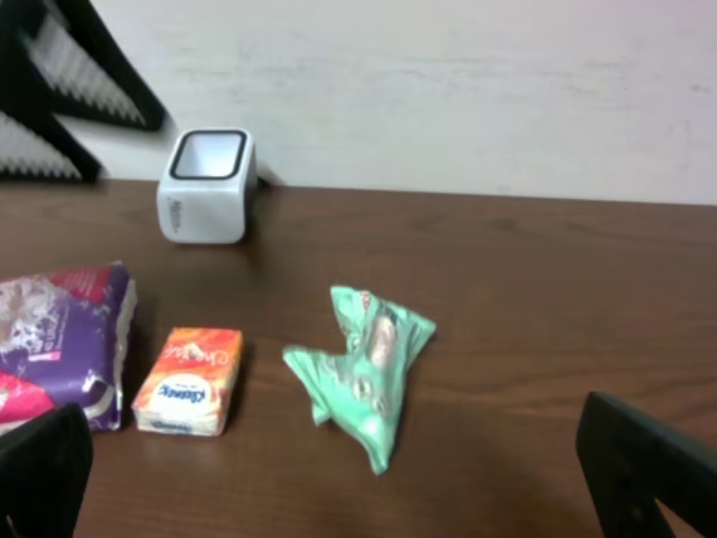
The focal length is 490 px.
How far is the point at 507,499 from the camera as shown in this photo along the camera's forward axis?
0.26 metres

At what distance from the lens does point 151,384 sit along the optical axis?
0.28 meters

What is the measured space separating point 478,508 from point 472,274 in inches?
9.03

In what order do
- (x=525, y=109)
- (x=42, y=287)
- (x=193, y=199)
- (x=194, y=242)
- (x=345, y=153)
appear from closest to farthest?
(x=42, y=287) → (x=193, y=199) → (x=194, y=242) → (x=525, y=109) → (x=345, y=153)

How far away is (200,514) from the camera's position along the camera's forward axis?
248 millimetres

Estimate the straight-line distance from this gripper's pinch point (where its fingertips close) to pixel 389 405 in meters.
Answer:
0.19

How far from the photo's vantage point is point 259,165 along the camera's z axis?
59.9cm

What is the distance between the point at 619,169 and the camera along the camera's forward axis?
1.866 feet

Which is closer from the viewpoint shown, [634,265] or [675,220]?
[634,265]

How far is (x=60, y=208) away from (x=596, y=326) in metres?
0.58

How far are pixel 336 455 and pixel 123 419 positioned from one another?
13.8 centimetres

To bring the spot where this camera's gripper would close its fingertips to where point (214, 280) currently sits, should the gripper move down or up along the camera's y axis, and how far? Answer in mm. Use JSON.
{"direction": "up", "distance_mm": 24}

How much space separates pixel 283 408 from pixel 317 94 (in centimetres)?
37.2

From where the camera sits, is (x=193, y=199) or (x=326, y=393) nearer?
(x=326, y=393)

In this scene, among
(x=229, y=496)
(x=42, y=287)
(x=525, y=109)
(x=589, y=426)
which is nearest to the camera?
(x=589, y=426)

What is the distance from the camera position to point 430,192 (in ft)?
1.97

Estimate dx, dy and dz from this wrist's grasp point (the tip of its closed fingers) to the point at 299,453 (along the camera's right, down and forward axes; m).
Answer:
(-0.028, 0.074, 0.188)

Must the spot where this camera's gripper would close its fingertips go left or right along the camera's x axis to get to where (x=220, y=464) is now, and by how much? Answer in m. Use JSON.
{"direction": "left", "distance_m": 0.073}

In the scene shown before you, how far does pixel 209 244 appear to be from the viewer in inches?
19.10

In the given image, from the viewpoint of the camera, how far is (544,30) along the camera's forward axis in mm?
498

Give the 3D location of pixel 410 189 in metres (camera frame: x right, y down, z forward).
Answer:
(0.062, -0.098, 0.601)

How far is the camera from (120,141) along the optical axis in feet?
1.96

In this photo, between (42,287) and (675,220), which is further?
(675,220)

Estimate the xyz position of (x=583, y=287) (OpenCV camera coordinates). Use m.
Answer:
(0.194, 0.016, 0.433)

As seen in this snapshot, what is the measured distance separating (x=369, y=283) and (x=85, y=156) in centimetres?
25.2

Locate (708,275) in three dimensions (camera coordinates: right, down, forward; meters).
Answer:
(0.314, 0.006, 0.454)

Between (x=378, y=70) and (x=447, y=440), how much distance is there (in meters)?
0.40
